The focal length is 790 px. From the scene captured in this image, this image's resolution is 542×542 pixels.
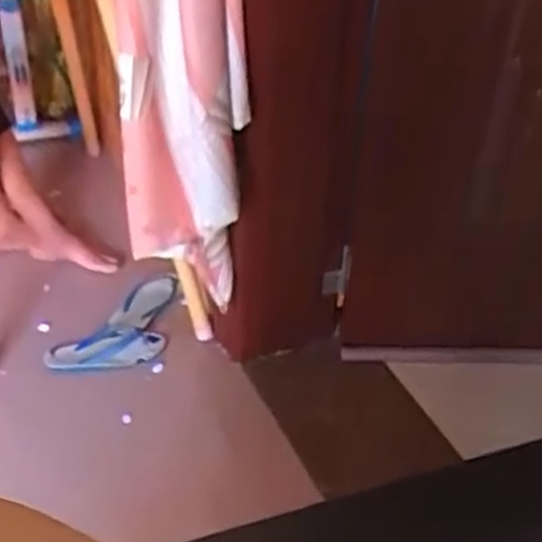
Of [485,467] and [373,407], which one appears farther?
[373,407]

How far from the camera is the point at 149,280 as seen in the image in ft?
6.089

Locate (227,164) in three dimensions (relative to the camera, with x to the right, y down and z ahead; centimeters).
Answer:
(-6.9, -16.5, 129.4)

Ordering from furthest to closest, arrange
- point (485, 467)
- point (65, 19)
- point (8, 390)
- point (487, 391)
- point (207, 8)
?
point (65, 19) > point (487, 391) > point (8, 390) > point (207, 8) > point (485, 467)

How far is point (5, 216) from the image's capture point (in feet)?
6.112

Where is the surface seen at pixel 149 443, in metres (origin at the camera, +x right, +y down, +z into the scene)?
(-0.247, 0.348, 1.579)

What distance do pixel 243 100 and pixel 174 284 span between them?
64.0cm

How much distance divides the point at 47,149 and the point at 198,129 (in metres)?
1.231

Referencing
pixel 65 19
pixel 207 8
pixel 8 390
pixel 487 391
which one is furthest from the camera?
pixel 65 19

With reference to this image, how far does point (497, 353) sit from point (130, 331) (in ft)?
2.571

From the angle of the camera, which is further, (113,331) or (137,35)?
(113,331)

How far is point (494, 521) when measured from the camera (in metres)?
0.445

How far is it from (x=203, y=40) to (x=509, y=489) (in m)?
0.938

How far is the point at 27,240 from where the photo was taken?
1.893 meters

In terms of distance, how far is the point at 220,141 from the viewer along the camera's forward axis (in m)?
1.275

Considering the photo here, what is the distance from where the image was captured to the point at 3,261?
1.821 meters

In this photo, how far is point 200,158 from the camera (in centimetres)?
128.5

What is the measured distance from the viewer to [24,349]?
166.7 cm

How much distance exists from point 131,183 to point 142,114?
11.0 cm

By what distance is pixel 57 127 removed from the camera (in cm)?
242.8

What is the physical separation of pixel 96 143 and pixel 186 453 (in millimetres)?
1024

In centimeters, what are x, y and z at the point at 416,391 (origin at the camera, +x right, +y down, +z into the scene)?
(33.5, 27.9, 180.3)

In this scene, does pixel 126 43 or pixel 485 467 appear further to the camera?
pixel 126 43
